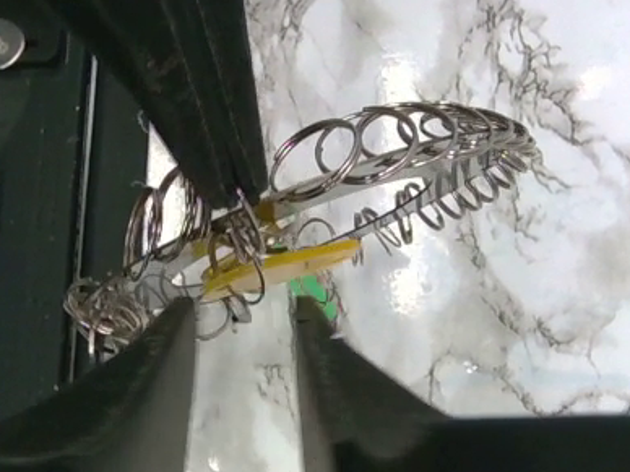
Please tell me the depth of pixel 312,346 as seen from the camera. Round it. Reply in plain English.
Pixel 312,346 sits 11 centimetres from the camera.
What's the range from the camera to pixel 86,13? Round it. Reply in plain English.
The estimated depth of pixel 86,13 from the camera is 10 centimetres.
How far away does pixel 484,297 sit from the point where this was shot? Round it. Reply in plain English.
Along the camera's viewing axis, pixel 484,297 is 32 centimetres out.
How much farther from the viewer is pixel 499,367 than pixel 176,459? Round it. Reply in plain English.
Pixel 499,367 sits deeper in the scene than pixel 176,459, by 21 centimetres.
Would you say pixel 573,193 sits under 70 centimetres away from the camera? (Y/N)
Y
